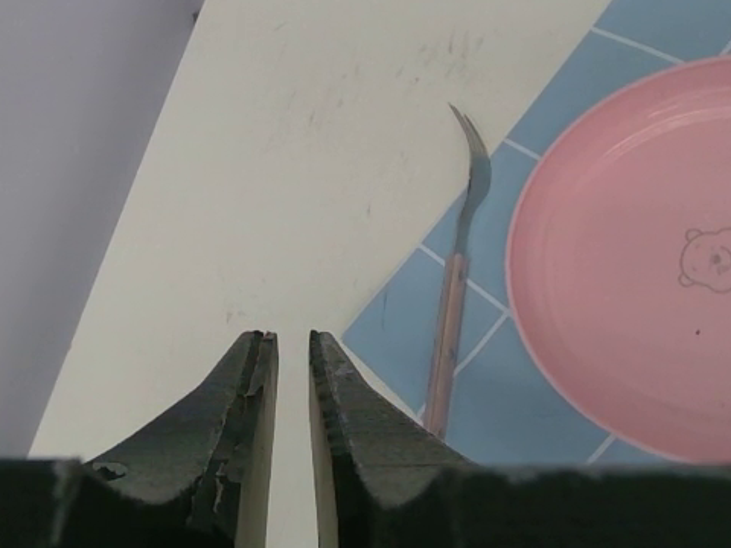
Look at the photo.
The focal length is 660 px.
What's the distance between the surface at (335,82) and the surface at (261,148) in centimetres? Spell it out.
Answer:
Eight centimetres.
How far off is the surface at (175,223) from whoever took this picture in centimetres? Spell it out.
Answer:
Fifty-five centimetres.
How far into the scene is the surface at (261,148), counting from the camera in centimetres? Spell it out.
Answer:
Fifty-three centimetres.
